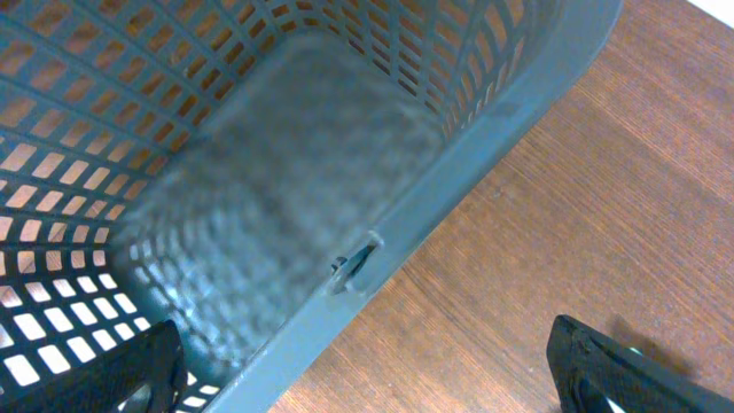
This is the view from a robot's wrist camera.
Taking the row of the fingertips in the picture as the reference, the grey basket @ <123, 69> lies above it.
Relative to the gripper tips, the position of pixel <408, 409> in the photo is lower.
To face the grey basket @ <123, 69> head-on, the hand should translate 20.4 cm left and 4.0 cm up.
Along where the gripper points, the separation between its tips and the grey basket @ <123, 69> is 25.5 cm.
